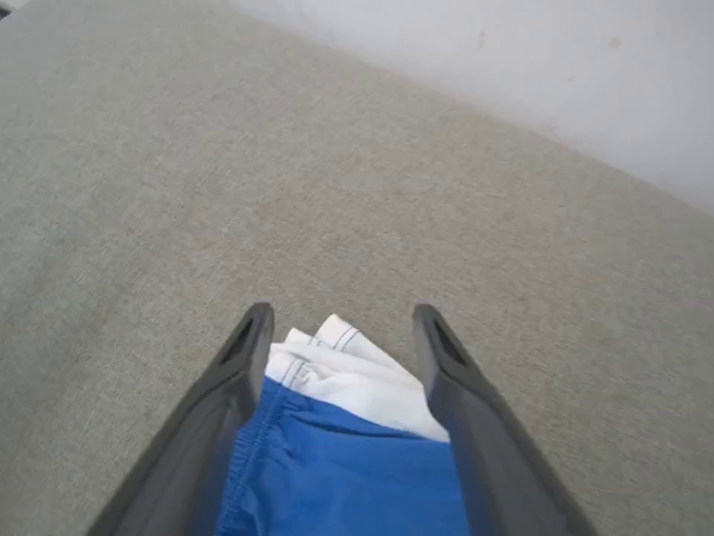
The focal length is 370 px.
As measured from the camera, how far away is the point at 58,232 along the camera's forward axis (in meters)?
0.260

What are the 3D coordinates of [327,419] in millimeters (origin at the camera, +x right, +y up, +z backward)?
(-16, -83, -201)

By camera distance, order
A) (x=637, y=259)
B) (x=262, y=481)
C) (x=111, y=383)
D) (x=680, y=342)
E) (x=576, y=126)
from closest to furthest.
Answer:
(x=262, y=481) → (x=111, y=383) → (x=680, y=342) → (x=637, y=259) → (x=576, y=126)

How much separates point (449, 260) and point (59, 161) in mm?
323

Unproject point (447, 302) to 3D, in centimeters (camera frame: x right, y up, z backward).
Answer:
(6.1, -2.3, -25.3)

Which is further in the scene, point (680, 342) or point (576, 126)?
point (576, 126)

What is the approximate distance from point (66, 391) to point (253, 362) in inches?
8.70

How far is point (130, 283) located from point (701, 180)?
572 mm

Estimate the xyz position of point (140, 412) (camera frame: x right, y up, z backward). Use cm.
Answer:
(-13.4, -8.9, -22.0)

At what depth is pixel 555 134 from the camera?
1.493 feet

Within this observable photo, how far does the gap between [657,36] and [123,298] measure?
1.622 feet

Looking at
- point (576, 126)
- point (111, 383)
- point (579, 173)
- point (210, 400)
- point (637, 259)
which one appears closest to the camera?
point (210, 400)

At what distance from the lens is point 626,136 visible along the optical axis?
0.412 m

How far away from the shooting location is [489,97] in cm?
46.3

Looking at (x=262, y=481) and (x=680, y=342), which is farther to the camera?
(x=680, y=342)

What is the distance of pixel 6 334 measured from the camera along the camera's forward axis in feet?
0.777

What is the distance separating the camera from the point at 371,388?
0.206 metres

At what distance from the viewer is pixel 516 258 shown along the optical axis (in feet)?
0.899

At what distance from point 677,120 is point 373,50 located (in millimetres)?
359

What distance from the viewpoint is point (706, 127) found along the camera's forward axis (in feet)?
1.185

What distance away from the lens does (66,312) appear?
0.785ft

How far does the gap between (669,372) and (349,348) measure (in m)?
0.217

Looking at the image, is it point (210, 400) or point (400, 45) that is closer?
point (210, 400)
